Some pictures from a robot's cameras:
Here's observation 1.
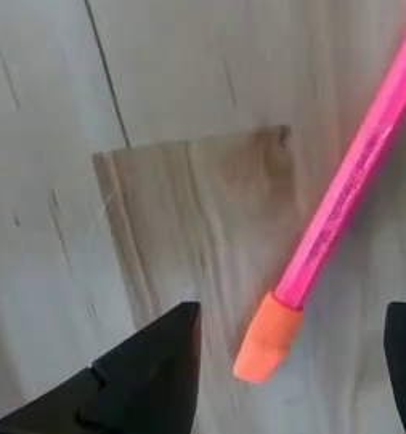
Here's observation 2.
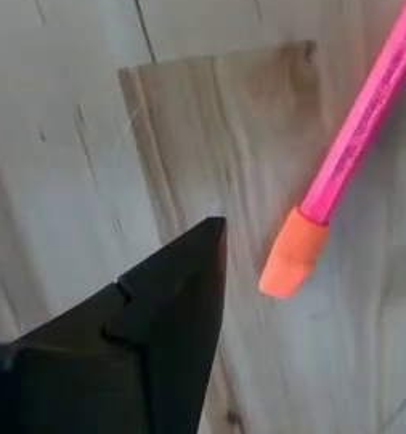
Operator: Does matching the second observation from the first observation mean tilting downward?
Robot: Yes.
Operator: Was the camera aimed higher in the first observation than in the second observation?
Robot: Yes.
